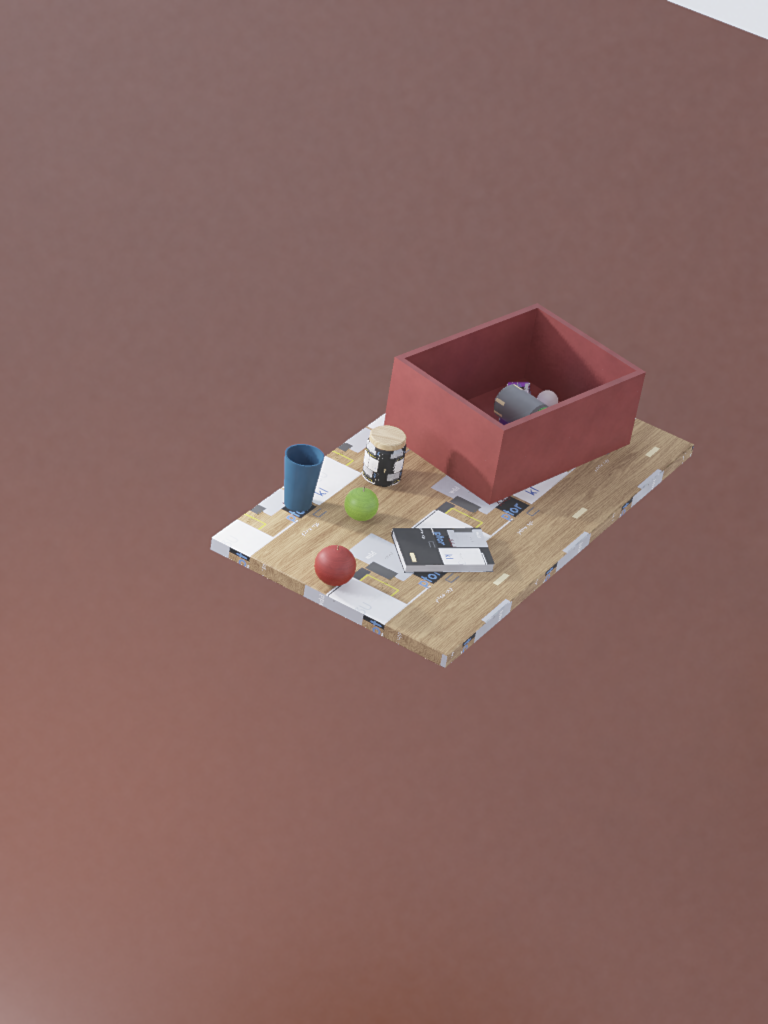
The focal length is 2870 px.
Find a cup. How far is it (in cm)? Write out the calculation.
Pixel: (301, 476)
Edge pixels: (301, 511), (305, 444)
Span in the image = sqrt((305 - 301)^2 + (511 - 444)^2) = 67 px
Actual span ≈ 12.5 cm
Depth = focal length * actual span / span in the image = 2870 * 12.5 / 67 = 535.4 cm
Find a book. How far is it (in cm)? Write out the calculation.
Pixel: (442, 550)
Edge pixels: (396, 550), (489, 550)
Span in the image = 489 - 396 = 93 px
Actual span ≈ 17.6 cm
Depth = focal length * actual span / span in the image = 2870 * 17.6 / 93 = 543.1 cm
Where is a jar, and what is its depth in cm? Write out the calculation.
Pixel: (384, 456)
Edge pixels: (379, 485), (389, 426)
Span in the image = sqrt((389 - 379)^2 + (485 - 426)^2) = 60 px
Actual span ≈ 11.4 cm
Depth = focal length * actual span / span in the image = 2870 * 11.4 / 60 = 545.3 cm
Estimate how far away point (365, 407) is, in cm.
732.5
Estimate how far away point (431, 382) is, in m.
5.483
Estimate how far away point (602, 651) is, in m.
6.604
